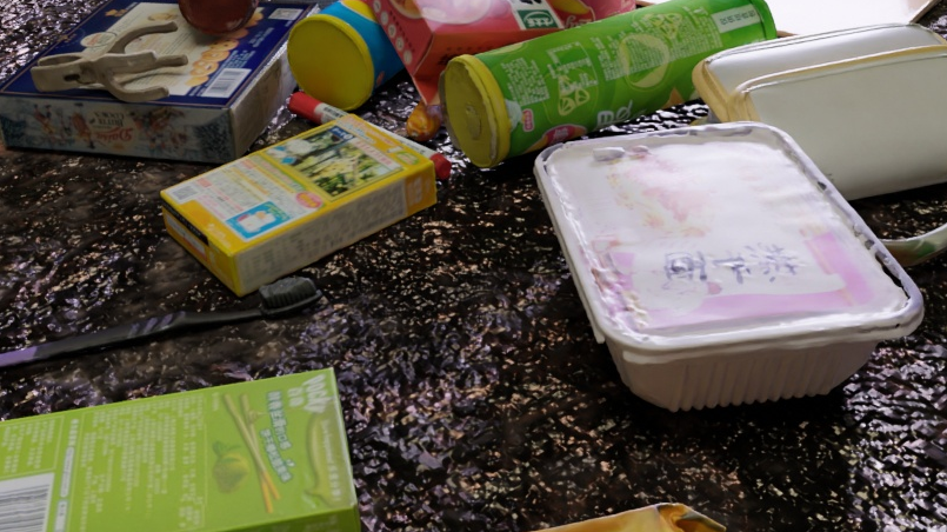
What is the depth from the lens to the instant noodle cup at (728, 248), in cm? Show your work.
Edges: (573, 283), (915, 283)
Real size across the view: about 16.4 cm
Size in pixels = 915 - 573 = 342 px
Focal length: about 1080 px
Distance = focal length * real size / size in pixels = 1080 * 16.4 / 342 = 51.8 cm
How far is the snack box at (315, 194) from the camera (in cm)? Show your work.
Edges: (187, 250), (425, 149)
Real size across the view: about 15.1 cm
Size in pixels = sqrt((425 - 187)^2 + (250 - 149)^2) = 259 px
Distance = focal length * real size / size in pixels = 1080 * 15.1 / 259 = 63.0 cm
